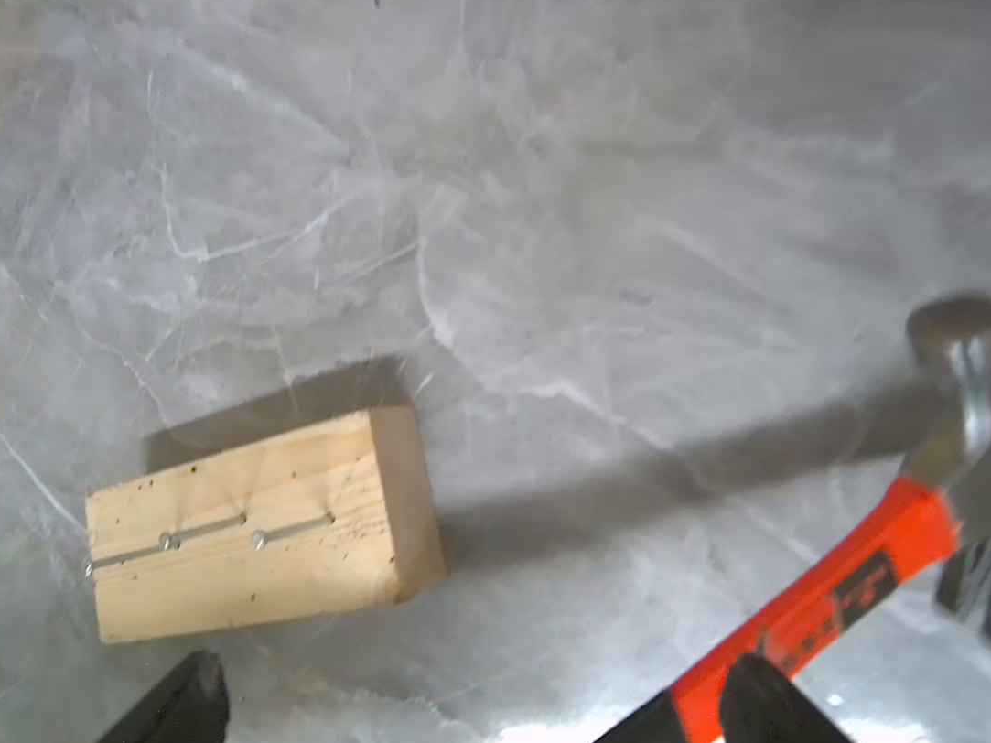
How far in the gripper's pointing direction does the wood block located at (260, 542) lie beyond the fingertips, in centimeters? 15.8 centimetres
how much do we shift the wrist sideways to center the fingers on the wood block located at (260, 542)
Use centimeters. left 10.1 centimetres
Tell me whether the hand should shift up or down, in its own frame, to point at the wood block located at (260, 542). down
